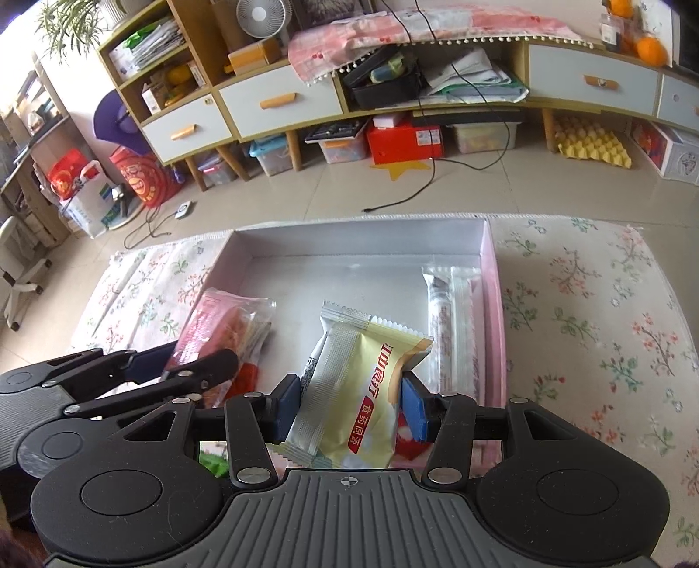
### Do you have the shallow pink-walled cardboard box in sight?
Yes

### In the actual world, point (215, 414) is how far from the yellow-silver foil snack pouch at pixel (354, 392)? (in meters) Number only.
0.065

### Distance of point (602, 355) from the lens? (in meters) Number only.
0.202

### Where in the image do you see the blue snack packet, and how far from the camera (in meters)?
No blue snack packet in this image

